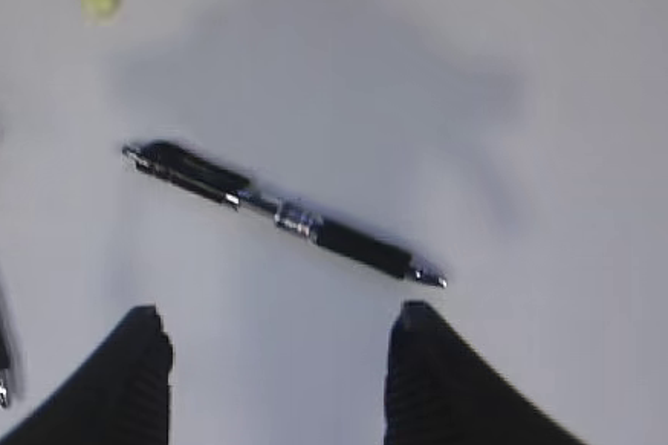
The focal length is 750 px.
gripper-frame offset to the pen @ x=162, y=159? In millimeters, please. 44 mm to the left, 57 mm down, 197 mm forward
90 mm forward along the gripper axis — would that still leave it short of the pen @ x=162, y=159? Yes
